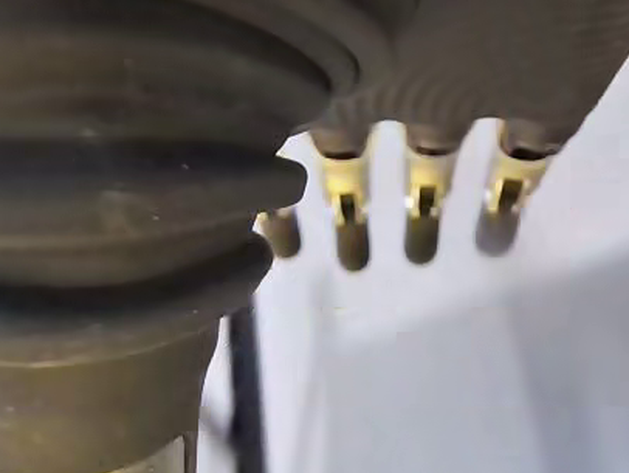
Pick the farther one: the surface at (183, 467) or the surface at (222, 176).
The surface at (183, 467)

how far away is the surface at (264, 101) from the camera in this shot
65 mm

How far is the surface at (85, 281) away from the surface at (222, 176)?
23 mm

Please tell me the depth of the surface at (85, 281) as seen from the camera.
66 mm

What distance separates the surface at (19, 296) from the camera?
65 mm

Depth estimate for the surface at (310, 81), please.
68 mm

Depth reading at the surface at (561, 41)?
72 mm

What's the as-the-crow-flies distance from the surface at (561, 41) to the surface at (19, 296)?
85 mm

